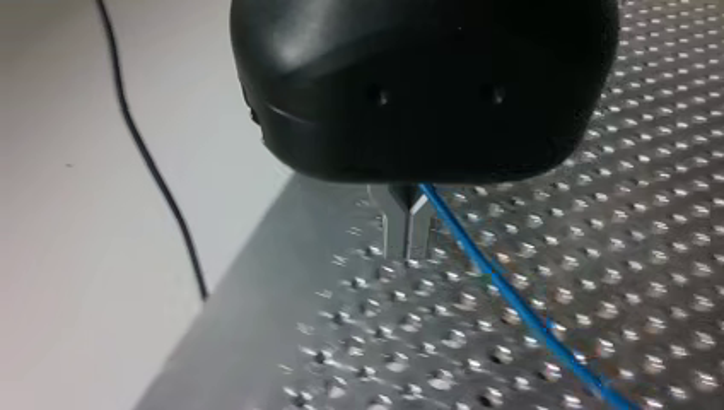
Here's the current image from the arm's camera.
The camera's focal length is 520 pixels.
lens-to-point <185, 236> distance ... 29.8 cm
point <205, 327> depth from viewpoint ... 23.6 cm
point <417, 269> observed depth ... 25.5 cm
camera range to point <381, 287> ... 24.8 cm
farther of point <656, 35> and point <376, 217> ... Point <656, 35>
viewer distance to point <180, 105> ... 35.8 cm
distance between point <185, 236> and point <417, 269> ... 13.7 cm
